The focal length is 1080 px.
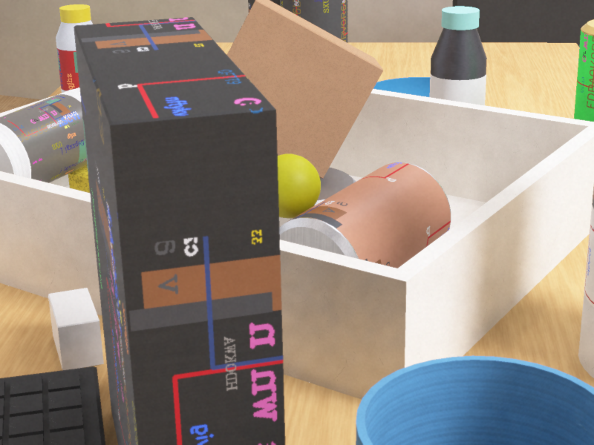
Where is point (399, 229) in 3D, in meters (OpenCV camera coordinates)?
(0.062, 0.004, 0.652)

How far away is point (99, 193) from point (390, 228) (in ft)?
0.809

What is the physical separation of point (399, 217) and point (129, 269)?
31.3cm

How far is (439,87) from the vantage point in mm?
881

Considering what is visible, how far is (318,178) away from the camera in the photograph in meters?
0.662

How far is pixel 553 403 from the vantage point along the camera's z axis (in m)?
0.401

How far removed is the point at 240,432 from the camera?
40.2 cm

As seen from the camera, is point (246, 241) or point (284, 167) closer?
point (246, 241)

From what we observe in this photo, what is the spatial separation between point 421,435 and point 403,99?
17.93 inches

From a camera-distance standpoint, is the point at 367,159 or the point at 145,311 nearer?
the point at 145,311

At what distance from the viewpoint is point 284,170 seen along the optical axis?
2.131ft

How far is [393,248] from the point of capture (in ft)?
2.112

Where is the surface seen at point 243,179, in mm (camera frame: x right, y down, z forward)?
(-18, -14, 365)

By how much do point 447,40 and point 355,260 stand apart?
0.369 m

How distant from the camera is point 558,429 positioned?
402mm

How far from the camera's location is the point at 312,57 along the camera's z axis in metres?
0.745

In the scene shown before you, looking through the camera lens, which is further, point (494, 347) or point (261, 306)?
point (494, 347)

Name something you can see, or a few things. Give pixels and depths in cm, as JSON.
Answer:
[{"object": "block", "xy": [76, 329], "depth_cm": 59.6}, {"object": "ball", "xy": [296, 185], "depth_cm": 64.8}, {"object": "box", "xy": [183, 235], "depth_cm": 36.7}]
